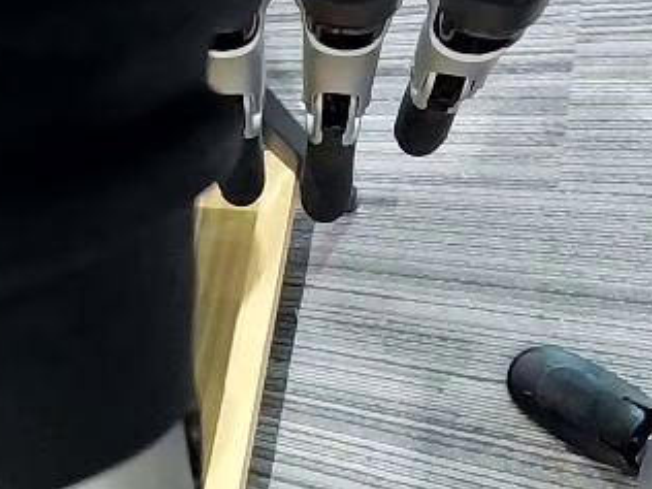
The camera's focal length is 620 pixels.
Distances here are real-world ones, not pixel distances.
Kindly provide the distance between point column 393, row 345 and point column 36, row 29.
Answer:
Approx. 0.550 m.
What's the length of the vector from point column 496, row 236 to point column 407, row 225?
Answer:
Approx. 0.080 m.
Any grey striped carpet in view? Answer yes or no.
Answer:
Yes.
